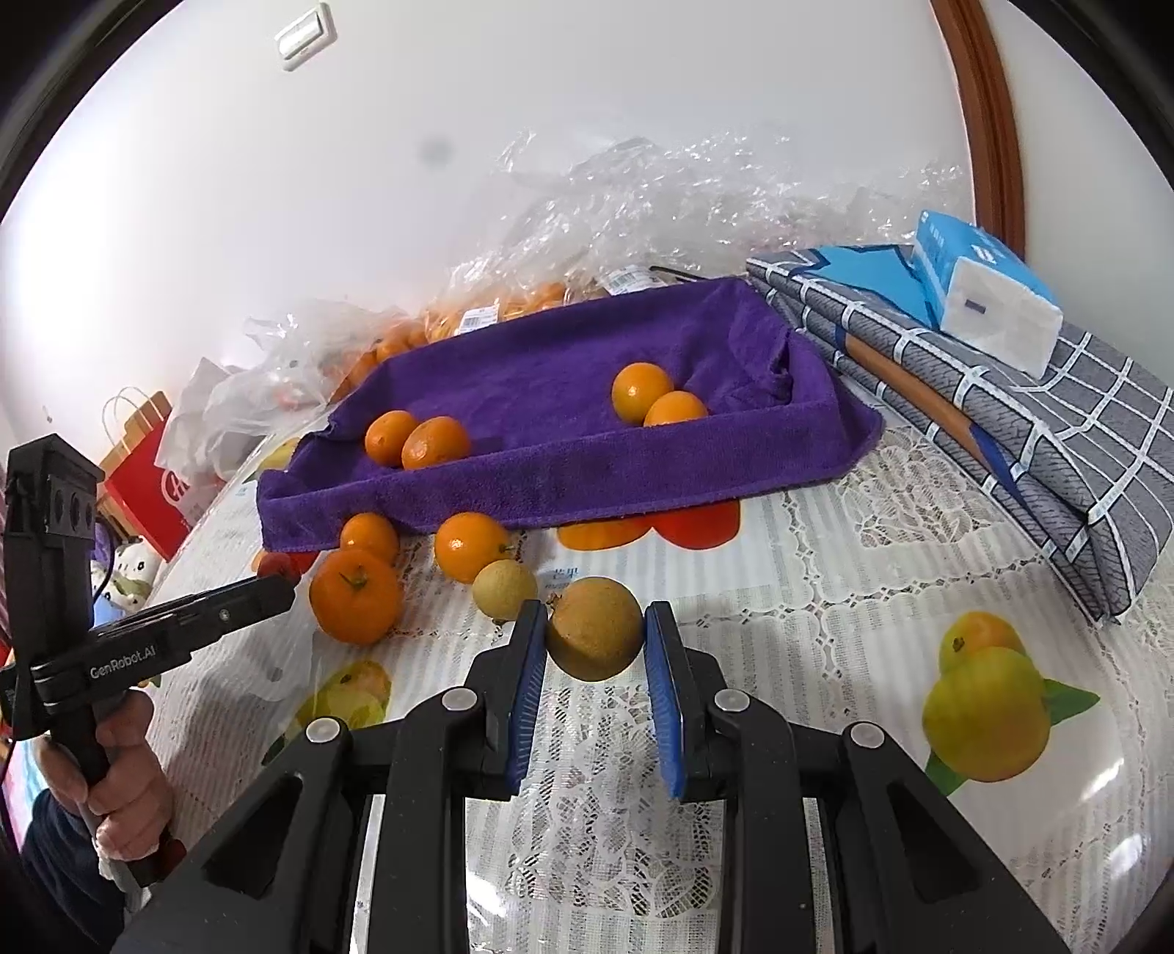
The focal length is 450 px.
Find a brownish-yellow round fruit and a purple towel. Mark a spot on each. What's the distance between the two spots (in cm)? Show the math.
Brownish-yellow round fruit: pixel (596, 621), depth ≈ 10.7 cm
Purple towel: pixel (527, 385), depth ≈ 32.5 cm
Gap across the image ≈ 12.5 cm
Depth gap = 32.5 - 10.7 = 21.8 cm
Straight-line distance = sqrt(gap across the image^2 + depth gap^2) = sqrt(12.5^2 + 21.8^2) = 25.1 cm
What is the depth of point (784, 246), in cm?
35.2
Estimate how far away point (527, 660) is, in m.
0.09
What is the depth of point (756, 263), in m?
0.29
